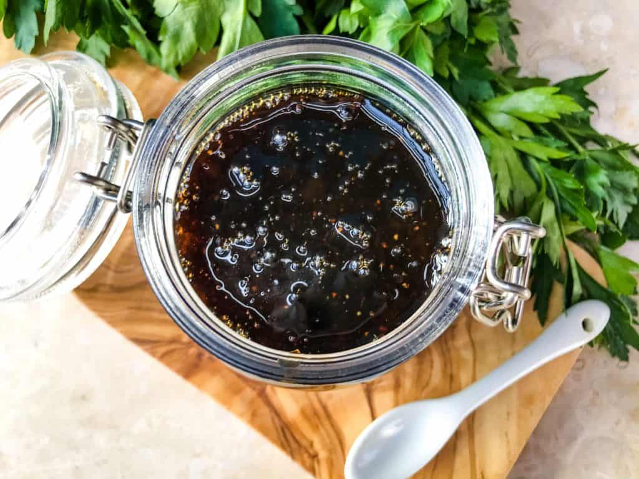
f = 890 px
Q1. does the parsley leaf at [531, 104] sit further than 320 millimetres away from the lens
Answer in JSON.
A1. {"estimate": false}

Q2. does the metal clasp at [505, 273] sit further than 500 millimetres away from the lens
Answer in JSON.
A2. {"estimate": false}

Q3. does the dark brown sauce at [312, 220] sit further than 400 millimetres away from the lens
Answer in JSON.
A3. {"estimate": false}

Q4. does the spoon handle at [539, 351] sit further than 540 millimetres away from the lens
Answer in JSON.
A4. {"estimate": false}

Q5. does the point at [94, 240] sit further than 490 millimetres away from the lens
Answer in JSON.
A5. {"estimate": false}

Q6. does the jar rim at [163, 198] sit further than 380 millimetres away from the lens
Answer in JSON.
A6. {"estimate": false}

